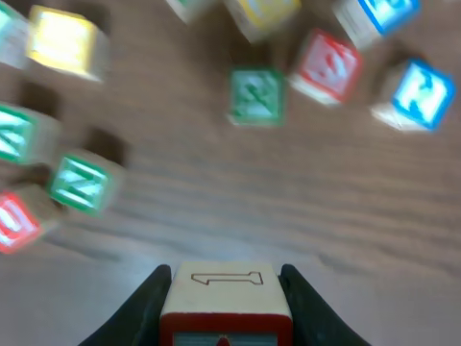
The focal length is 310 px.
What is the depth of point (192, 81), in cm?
21.2
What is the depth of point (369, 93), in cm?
21.5
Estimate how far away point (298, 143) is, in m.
0.218
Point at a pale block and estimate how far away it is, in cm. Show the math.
Location: (16, 133)
Edges: (9, 160), (24, 108)
Apparent size = sqrt((24 - 9)^2 + (160 - 108)^2) = 54 px
Physical size: about 3.2 cm
Depth = focal length * physical size / apparent size = 310 * 3.2 / 54 = 18.4 cm
